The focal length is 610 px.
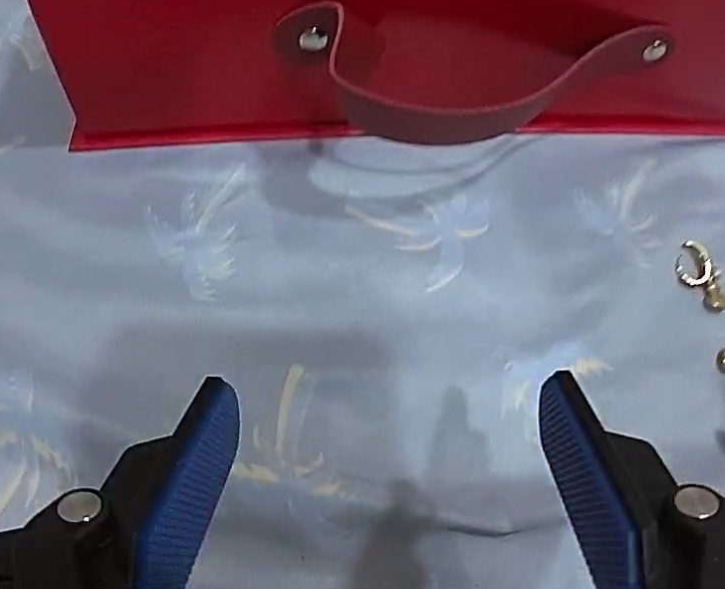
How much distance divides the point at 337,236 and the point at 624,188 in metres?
0.118

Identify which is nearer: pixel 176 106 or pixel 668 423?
pixel 668 423

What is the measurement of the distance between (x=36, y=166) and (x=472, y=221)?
174mm

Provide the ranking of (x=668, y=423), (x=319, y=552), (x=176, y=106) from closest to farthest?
1. (x=319, y=552)
2. (x=668, y=423)
3. (x=176, y=106)

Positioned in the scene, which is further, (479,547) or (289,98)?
(289,98)

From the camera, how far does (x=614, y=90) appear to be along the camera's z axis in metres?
0.226

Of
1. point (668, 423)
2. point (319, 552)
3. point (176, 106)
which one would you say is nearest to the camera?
point (319, 552)

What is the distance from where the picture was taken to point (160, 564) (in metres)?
0.079

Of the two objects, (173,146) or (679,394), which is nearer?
(679,394)

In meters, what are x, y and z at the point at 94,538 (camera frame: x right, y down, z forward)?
(-0.037, 0.035, 0.075)

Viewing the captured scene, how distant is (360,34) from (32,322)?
147 millimetres

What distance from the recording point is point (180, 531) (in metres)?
0.088

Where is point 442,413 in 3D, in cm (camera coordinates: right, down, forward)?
(2.4, 3.7, 18.7)

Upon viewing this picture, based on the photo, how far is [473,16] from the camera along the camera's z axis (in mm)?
188

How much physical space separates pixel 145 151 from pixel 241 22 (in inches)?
2.79

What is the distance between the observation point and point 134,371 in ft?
0.612

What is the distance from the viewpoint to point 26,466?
0.169m

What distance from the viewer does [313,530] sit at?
0.554ft

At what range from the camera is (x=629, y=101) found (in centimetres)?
23.2

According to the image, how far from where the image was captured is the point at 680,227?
22.3 centimetres

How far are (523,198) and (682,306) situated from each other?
0.074 metres

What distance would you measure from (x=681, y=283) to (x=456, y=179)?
9.6 centimetres

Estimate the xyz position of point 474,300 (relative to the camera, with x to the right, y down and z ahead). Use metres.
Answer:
(0.038, 0.002, 0.205)
